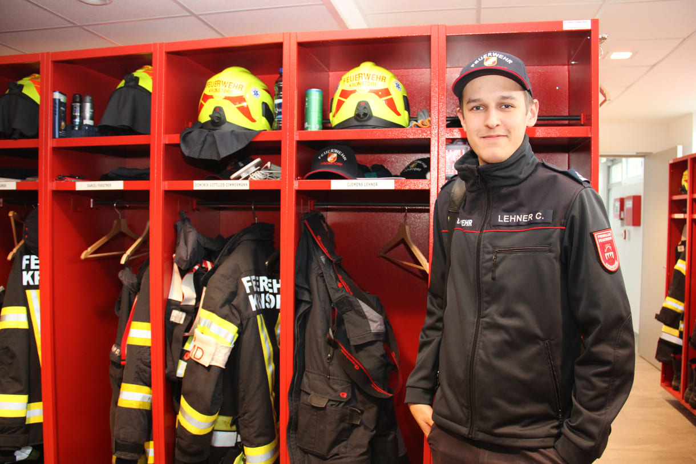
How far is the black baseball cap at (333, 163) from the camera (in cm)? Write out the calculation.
Edges: (304, 176), (363, 175)
Real size ≈ 25.8 cm
Apparent size = √((363 − 304)² + (176 − 175)²) = 59 px
Focal length ≈ 430 px
Distance from the camera = focal length × real size ÷ apparent size = 430 × 25.8 ÷ 59 = 188.0 cm
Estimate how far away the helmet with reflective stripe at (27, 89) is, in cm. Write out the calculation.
Edges: (37, 73), (37, 103)
Real size ≈ 16.0 cm
Apparent size = 103 − 73 = 30 px
Distance from the camera = focal length × real size ÷ apparent size = 430 × 16.0 ÷ 30 = 229.3 cm
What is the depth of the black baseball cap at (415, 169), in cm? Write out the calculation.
Edges: (401, 171), (429, 171)
Real size ≈ 13.0 cm
Apparent size = 429 − 401 = 28 px
Distance from the camera = focal length × real size ÷ apparent size = 430 × 13.0 ÷ 28 = 199.6 cm
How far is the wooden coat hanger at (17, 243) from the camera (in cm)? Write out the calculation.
Edges: (13, 210), (11, 260)
Real size ≈ 29.2 cm
Apparent size = √((13 − 11)² + (260 − 210)²) = 50 px
Distance from the camera = focal length × real size ÷ apparent size = 430 × 29.2 ÷ 50 = 251.1 cm
